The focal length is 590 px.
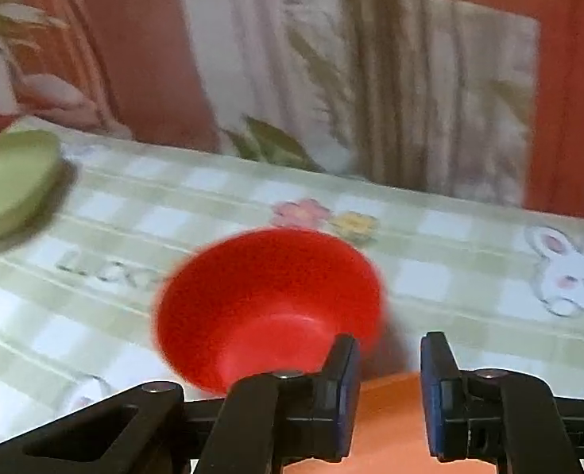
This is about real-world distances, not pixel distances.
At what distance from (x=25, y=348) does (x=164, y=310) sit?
0.406ft

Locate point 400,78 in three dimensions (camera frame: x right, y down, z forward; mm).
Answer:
(79, -119, 428)

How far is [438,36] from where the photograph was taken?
38.6 cm

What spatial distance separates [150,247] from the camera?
41.7cm

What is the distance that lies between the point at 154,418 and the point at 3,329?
13.15 inches

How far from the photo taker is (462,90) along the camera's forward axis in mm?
405

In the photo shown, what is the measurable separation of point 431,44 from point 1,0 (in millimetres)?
428

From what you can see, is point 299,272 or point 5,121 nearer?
point 299,272

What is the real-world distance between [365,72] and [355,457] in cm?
28.8

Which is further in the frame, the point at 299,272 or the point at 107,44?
the point at 107,44

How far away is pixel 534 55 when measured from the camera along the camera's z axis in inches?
14.14

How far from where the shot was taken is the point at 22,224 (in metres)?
0.451

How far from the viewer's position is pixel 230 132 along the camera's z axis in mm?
543

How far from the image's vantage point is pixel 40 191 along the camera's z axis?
45.9 cm

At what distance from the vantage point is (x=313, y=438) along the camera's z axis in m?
0.094

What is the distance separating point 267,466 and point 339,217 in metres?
0.355

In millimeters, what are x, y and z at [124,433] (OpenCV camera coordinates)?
(-24, 27, 77)

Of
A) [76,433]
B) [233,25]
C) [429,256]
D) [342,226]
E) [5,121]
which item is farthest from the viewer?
[5,121]

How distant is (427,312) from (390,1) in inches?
8.36

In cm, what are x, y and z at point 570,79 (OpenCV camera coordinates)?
(18.5, -10.6, 35.7)

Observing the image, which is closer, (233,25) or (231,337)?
(231,337)

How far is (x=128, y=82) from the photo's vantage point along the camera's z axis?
0.548 m

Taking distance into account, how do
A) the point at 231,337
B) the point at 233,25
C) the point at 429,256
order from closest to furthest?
the point at 231,337 < the point at 429,256 < the point at 233,25
